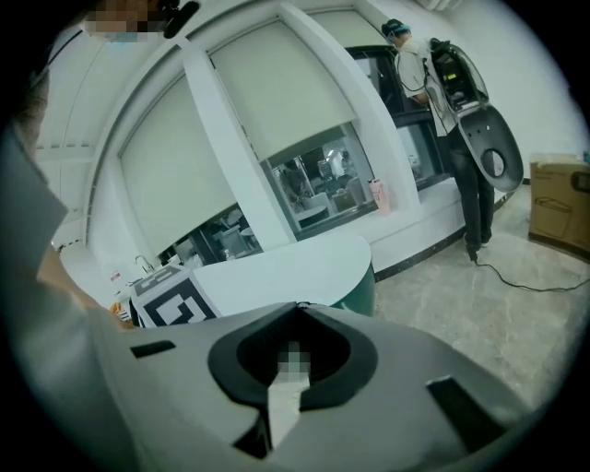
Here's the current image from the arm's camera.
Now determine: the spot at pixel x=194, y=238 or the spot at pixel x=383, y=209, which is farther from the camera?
spot at pixel x=194, y=238
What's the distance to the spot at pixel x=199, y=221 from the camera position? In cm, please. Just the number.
109.3
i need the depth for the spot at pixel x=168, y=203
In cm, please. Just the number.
106.8
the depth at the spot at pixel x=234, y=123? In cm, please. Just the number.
75.6
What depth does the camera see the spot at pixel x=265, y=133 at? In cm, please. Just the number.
85.8
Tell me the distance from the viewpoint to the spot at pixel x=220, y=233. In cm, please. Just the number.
146.6
